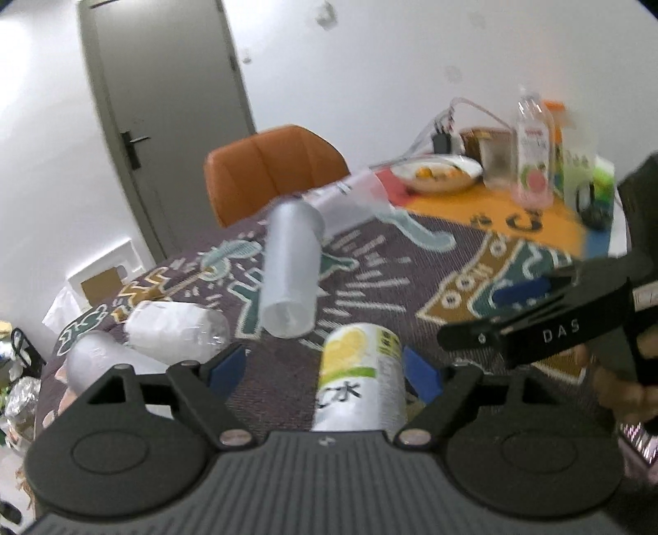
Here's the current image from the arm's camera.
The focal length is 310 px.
What's the range from the camera to the point at (545, 368)? The point at (545, 368) appears at a camera distance of 202 mm.
How much farther away does the point at (272, 110) sit than the point at (500, 47)? How much farther the point at (272, 110) is than the point at (500, 47) from the camera: 931 mm.
Please determine whether the point at (141, 82) is closer to the camera than the point at (581, 225). Answer yes or no. no
What is the distance between the camera and the point at (421, 160)? In camera coordinates, the point at (421, 160) has a depth of 648 mm.
need distance the point at (198, 494) to the point at (141, 82) distance from the point at (198, 494) to the point at (141, 82) is roughly 1828 mm
Depth of the point at (198, 494) from the viewer? From the lens, the point at (198, 494) is about 40 mm away.
Work out how far the point at (421, 160) is from the point at (500, 47). Straight-line distance, the point at (421, 160) to the point at (500, 47): 443 mm.
